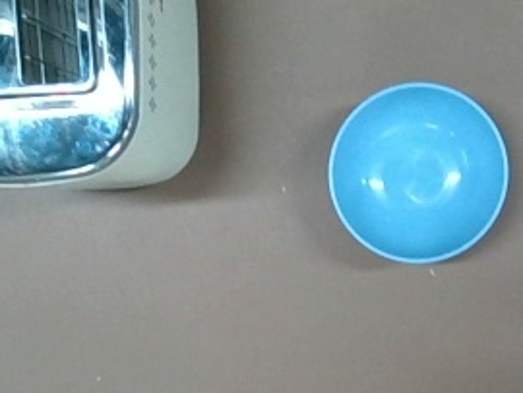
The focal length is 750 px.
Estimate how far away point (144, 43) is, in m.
0.454
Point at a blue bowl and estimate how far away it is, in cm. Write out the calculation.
Position in the image: (419, 153)
Edge pixels: (330, 173), (508, 173)
Apparent span = 508 - 330 = 178 px
Actual span ≈ 13.6 cm
Depth = focal length · actual span / apparent span = 750 · 13.6 / 178 = 57.3 cm
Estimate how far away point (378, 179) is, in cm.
59.9
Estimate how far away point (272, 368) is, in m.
0.635
